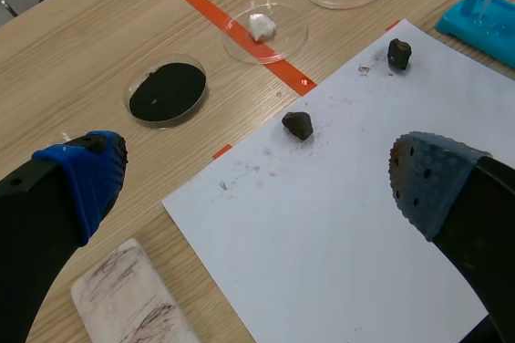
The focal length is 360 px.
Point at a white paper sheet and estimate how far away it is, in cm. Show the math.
Pixel: (342, 223)
Endpoints: (301, 99), (471, 328)
Span in pixels = √((471 − 301)² + (328 − 99)²) = 285 px
True span ≈ 21.2 cm
Depth = focal length × true span / span in pixels = 360 × 21.2 / 285 = 26.8 cm
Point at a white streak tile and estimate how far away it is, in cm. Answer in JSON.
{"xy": [136, 311], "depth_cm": 25.4}
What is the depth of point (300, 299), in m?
0.251
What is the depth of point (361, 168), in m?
0.290
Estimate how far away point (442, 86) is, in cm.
31.3
